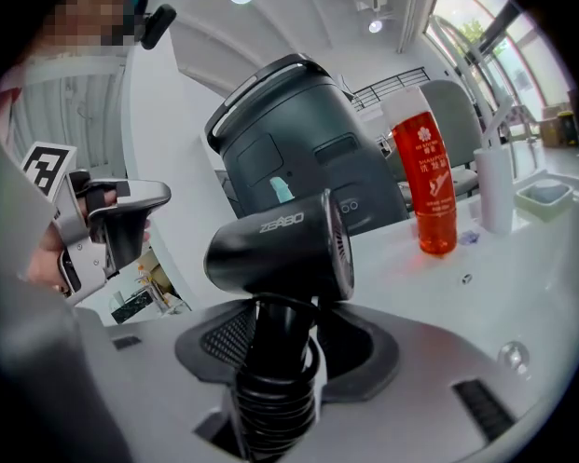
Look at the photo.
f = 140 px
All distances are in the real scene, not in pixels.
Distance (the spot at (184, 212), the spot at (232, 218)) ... 15.2 centimeters
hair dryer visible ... true
